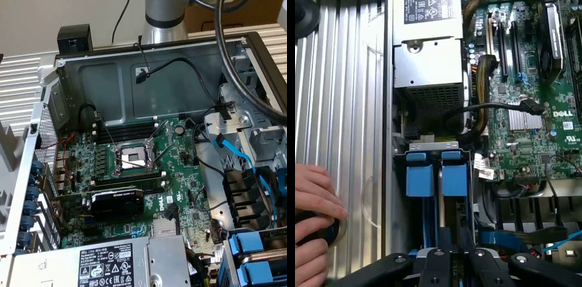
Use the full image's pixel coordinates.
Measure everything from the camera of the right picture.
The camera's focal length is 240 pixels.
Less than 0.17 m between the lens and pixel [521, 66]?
Nope.
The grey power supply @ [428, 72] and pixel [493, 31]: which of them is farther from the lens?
Pixel [493, 31].
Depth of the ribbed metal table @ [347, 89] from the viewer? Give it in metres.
Approximately 0.414 m.
